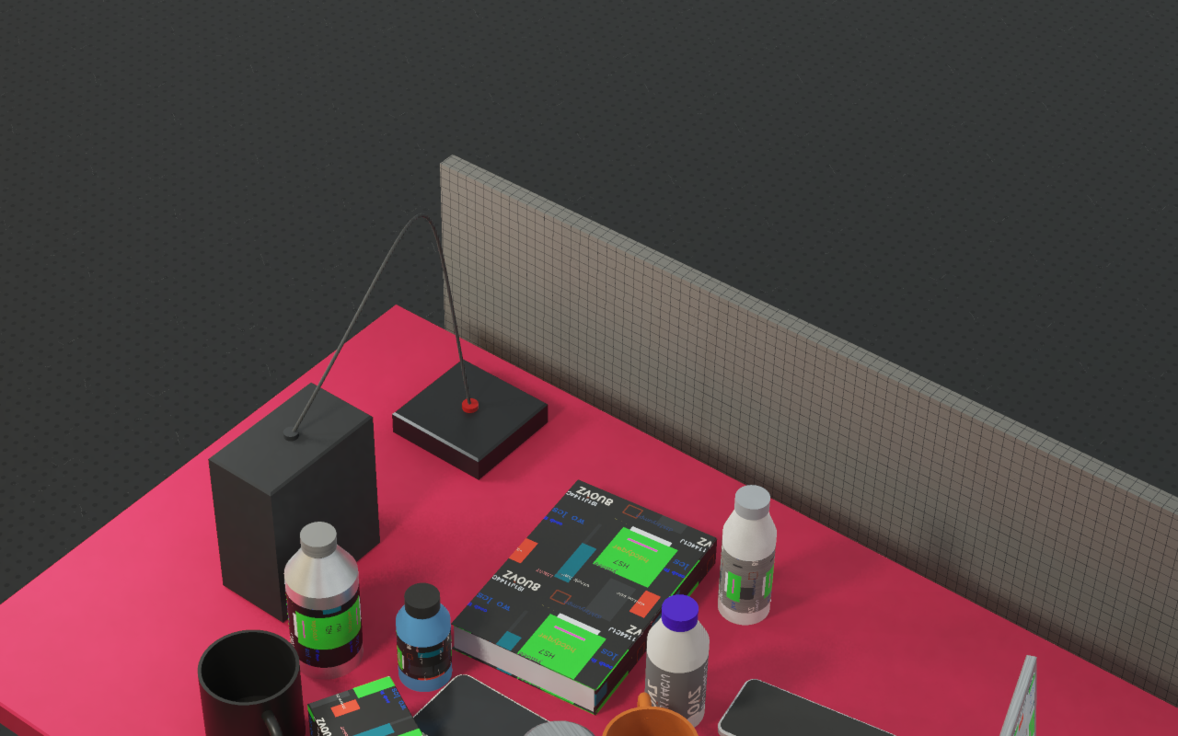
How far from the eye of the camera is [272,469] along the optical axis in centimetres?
205.2

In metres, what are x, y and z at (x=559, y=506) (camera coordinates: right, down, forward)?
(-0.027, 0.126, 2.204)

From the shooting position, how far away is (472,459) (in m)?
2.261

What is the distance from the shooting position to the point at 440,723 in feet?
6.685

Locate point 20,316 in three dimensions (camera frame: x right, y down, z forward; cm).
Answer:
(-84.0, -7.7, 358.2)

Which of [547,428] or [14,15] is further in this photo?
[14,15]

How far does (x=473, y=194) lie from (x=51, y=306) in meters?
1.344

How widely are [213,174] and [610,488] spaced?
5.755 feet

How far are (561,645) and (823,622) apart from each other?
0.790 ft

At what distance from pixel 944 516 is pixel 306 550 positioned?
0.620 meters

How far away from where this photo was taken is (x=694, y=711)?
203.5 centimetres

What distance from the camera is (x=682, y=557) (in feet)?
7.077

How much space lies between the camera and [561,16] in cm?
422.4

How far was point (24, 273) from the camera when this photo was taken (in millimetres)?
3657

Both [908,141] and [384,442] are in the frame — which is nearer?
[384,442]

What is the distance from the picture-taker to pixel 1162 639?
7.117 feet

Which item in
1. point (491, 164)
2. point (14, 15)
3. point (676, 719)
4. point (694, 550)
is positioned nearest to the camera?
point (676, 719)
